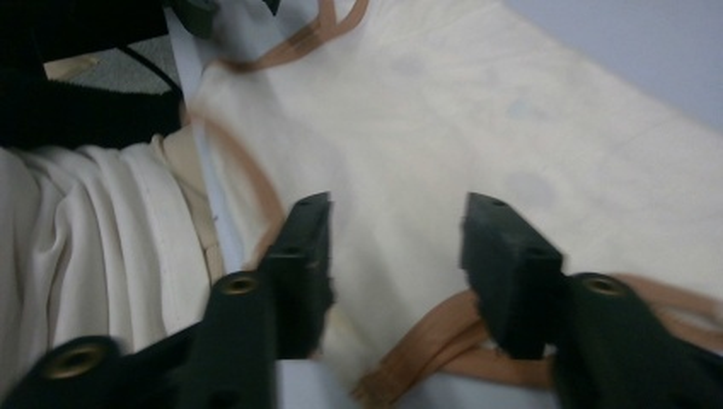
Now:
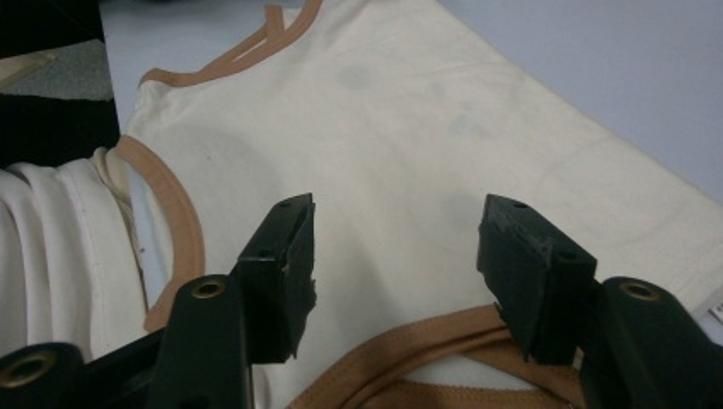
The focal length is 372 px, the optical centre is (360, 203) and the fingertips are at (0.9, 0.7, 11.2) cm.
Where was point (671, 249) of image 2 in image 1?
out of view
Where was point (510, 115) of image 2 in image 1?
[569, 97]
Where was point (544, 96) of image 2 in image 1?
[603, 79]
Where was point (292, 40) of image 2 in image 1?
[346, 30]
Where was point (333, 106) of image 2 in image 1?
[390, 91]
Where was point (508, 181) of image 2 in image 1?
[572, 160]
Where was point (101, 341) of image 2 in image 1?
[172, 315]
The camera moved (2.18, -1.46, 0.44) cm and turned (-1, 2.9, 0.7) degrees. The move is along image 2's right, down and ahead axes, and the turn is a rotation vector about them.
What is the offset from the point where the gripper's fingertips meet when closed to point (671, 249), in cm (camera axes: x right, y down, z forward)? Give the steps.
Same point in image 1: out of view, so can't triangulate
Depth ≈ 15.7 cm
Right of the camera = (x - centre x) × depth / focal length = (671 - 360) × 15.7 / 372 = 13.1 cm
Down from the camera = (y - centre y) × depth / focal length = (249 - 203) × 15.7 / 372 = 1.9 cm
From the fingertips = (right, down, depth) - fingertips = (13.1, 1.9, 15.7) - (0.9, 0.7, 11.2) = (12.2, 1.2, 4.5) cm
Between the fingers? no
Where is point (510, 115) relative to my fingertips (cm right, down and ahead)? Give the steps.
Same point in image 1: (569, 97)
Lens distortion: small
With the camera's turn undone = (569, 97) rotated by (1, -2.9, -0.7) degrees = (545, 90)
Shift in x = 545 - 510 = 35 px
Pixels from centre = 545 - 360 = 185 px
Depth = (focal length × move right - pixels from centre × move ahead) / shift = (372 × 2.18 - 185 × 0.44) / 35 = (810.96 - 81.4) / 35 = 729.56 / 35 = 20.8 cm
Right of the camera = (x - centre x) × depth / focal length = (510 - 360) × 20.8 / 372 = 8.4 cm
Down from the camera = (y - centre y) × depth / focal length = (115 - 203) × 20.8 / 372 = -4.9 cm
From the fingertips = (right, down, depth) - fingertips = (8.4, -4.9, 20.8) - (0.9, 0.7, 11.2) = (7.5, -5.6, 9.6) cm
Between the fingers? no
